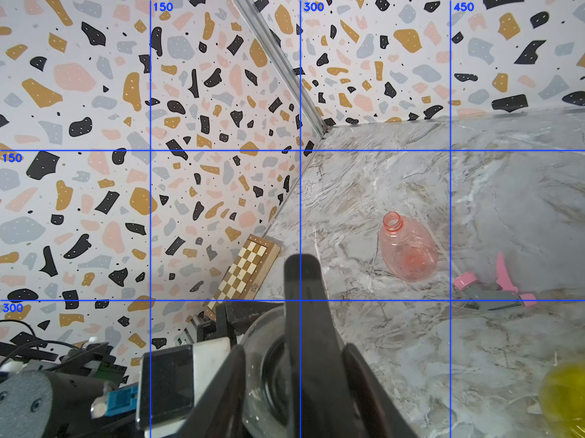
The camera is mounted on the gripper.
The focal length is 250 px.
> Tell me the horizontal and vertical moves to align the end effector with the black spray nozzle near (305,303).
Approximately 0.1 inches right and 0.9 inches up.
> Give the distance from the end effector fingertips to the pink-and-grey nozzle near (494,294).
Around 15.1 inches to the pink-and-grey nozzle near (494,294).
